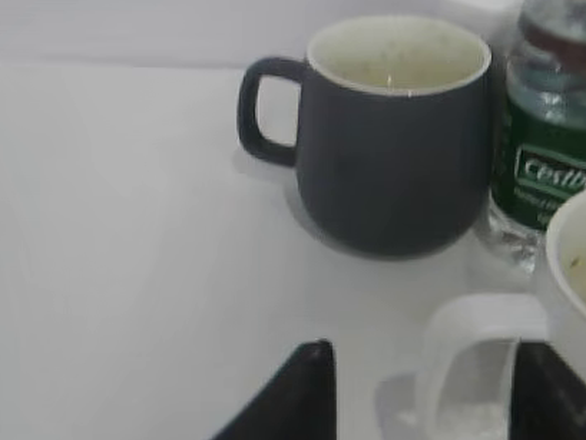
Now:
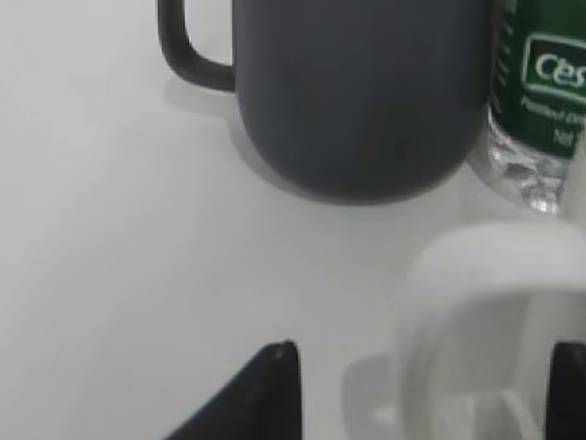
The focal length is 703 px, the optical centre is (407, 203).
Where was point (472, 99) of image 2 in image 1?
[476, 184]
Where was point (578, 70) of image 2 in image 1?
[555, 173]
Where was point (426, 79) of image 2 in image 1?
[443, 172]
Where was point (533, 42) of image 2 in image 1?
[523, 151]
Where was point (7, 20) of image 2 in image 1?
[104, 91]
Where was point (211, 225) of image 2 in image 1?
[276, 272]
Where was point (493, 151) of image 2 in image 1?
[492, 221]
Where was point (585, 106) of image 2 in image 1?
[559, 200]
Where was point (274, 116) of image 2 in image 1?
[328, 193]
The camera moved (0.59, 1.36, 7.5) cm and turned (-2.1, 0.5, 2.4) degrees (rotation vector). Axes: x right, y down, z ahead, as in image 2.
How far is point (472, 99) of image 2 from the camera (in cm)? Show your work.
Same point in image 1: (476, 184)
Lens distortion: small
With the camera's turn undone = (476, 184) rotated by (2.1, -0.5, -2.4) degrees = (469, 155)
Shift in y = 155 − 99 = 56 px
Pixels from centre = 155 − 203 = -48 px
Depth = (focal length × move down − pixels from centre × move ahead) ÷ shift = (703 × 1.36 − (-48) × 7.5) ÷ 56 = (956.08 − (-360)) ÷ 56 = 1316.08 ÷ 56 = 23.5 cm
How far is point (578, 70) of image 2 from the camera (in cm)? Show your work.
Same point in image 1: (555, 173)
Lens distortion: small
With the camera's turn undone = (555, 173) rotated by (2.1, -0.5, -2.4) degrees = (547, 141)
Shift in y = 141 − 70 = 71 px
Pixels from centre = 141 − 203 = -62 px
Depth = (focal length × move down − pixels from centre × move ahead) ÷ shift = (703 × 1.36 − (-62) × 7.5) ÷ 71 = (956.08 − (-465)) ÷ 71 = 1421.08 ÷ 71 = 20.0 cm
